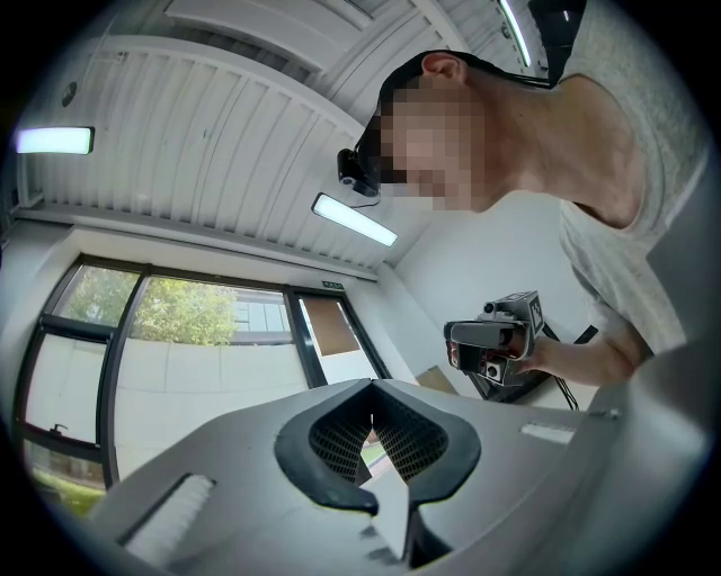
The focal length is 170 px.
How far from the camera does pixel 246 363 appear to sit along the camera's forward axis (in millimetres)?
1165

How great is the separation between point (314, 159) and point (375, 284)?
2007 millimetres

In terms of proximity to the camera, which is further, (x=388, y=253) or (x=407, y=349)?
(x=388, y=253)

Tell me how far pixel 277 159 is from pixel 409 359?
2.519 metres

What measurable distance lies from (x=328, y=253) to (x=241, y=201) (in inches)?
47.14

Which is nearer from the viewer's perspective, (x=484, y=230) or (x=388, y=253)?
(x=484, y=230)

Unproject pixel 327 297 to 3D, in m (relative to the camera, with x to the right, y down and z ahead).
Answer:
(-0.516, 0.103, 2.382)

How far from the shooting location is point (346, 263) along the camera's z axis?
2456mm

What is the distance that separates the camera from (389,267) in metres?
2.801

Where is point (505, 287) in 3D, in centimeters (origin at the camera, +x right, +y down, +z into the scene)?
(172.8, -3.6, 172.6)

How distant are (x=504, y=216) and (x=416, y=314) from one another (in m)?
1.829

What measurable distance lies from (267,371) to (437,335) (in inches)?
78.10

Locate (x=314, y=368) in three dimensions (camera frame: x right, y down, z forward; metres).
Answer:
(-0.459, 0.740, 1.491)

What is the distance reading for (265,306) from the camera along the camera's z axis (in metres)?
1.686

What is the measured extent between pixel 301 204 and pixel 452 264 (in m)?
2.077

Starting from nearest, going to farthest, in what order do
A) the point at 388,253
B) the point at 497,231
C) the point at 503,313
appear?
1. the point at 503,313
2. the point at 497,231
3. the point at 388,253

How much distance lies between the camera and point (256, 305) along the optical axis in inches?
63.67

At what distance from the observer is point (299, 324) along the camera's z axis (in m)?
1.739

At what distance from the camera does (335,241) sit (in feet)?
6.958

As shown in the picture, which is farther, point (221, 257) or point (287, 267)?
point (287, 267)

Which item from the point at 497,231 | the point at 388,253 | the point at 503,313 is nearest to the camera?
the point at 503,313

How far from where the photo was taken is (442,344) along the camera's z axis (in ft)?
6.711

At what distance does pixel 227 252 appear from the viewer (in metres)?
1.419
